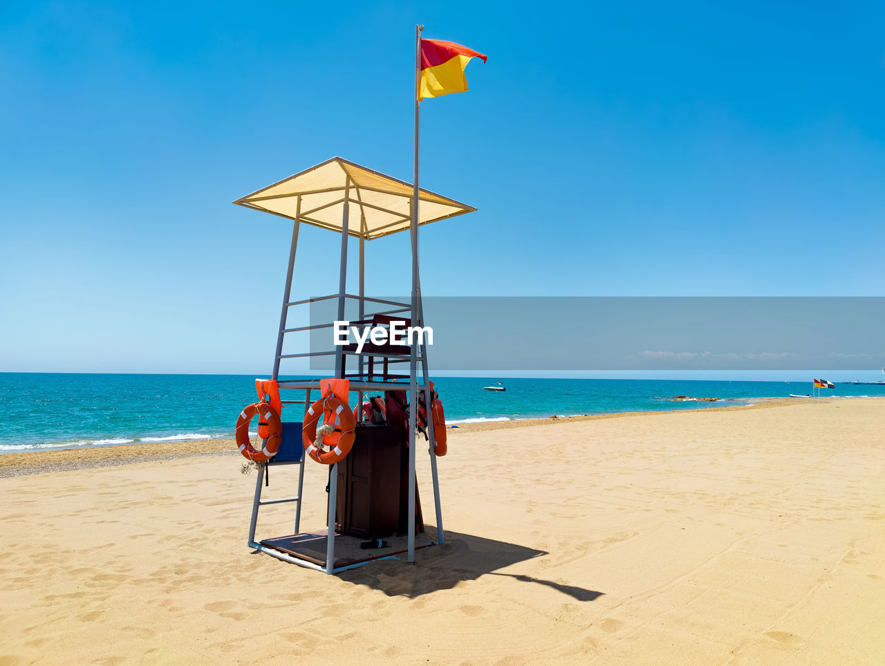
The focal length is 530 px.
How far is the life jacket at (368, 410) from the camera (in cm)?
533.2
